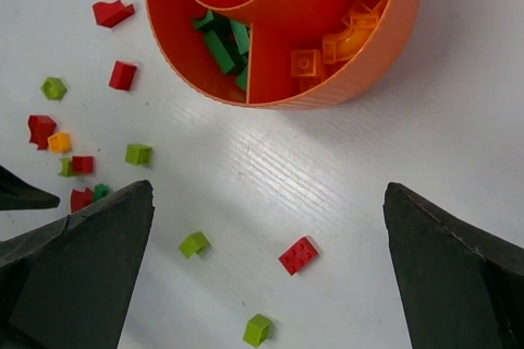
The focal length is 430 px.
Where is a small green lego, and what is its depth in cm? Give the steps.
Position in the image: (257, 326)
Endpoints: (249, 344), (263, 317)
Size in the image = √((263 - 249)² + (344 - 317)²) = 30 px
Real size ≈ 2.1 cm
Depth = focal length × real size / size in the image = 430 × 2.1 / 30 = 30.1 cm
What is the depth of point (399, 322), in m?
0.283
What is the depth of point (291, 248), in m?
0.307
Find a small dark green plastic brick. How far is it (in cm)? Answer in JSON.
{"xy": [53, 88], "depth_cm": 40.8}
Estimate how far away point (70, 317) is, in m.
0.093
